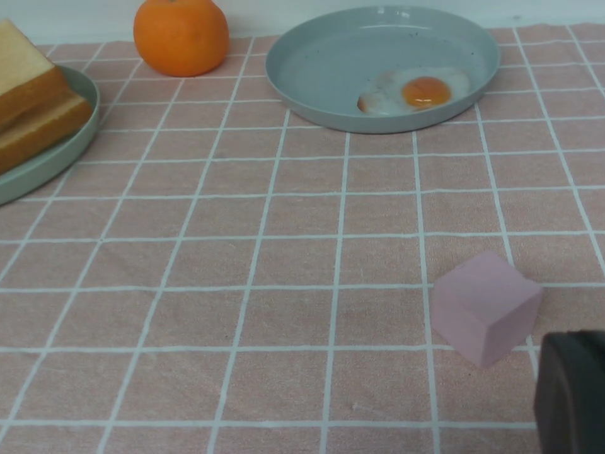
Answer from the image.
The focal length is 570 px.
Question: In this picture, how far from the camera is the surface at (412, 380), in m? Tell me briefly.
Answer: From where the picture was taken, the surface at (412, 380) is about 0.256 metres away.

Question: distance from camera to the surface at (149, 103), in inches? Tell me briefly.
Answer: Looking through the camera, the surface at (149, 103) is about 18.7 inches away.

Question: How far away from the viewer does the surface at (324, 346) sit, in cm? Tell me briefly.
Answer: The surface at (324, 346) sits 27.7 centimetres from the camera.

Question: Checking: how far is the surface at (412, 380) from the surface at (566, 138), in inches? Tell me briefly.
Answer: distance from the surface at (412, 380) to the surface at (566, 138) is roughly 8.7 inches

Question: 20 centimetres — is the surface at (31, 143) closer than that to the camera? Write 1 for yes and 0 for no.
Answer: 0

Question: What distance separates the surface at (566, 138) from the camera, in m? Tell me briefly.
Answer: The surface at (566, 138) is at a depth of 0.377 metres.

